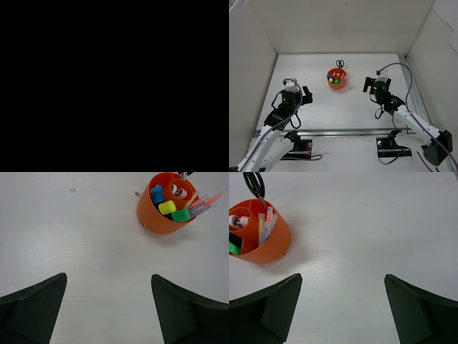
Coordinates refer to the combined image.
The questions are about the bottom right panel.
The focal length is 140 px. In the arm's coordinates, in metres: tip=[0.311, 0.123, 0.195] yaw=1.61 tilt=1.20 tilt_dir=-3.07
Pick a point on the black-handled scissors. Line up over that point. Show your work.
Black-handled scissors: pixel (254, 185)
Going straight down, the gripper lands at: (353, 294)
Gap right in the image ≈ -0.202 m
Gap up in the image ≈ 0.223 m
Image right, in the arm's axes = (cos(yaw), sin(yaw)) = (cos(1.61), sin(1.61)) = (-0.039, 0.999)
Image up, in the arm's axes = (-sin(yaw), cos(yaw)) = (-0.999, -0.039)
Move = gap right × image right + gap up × image up = -0.202 × (-0.039, 0.999) + 0.223 × (-0.999, -0.039) = (-0.215, -0.210) m
New position = tip + move = (0.311, 0.123) + (-0.215, -0.210) = (0.096, -0.087) m
Distance to move = √((-0.215)² + (-0.210)²) = 0.301 m
Lined up before moving (within 0.02 m)? 0.301 ≥ 0.02, so no
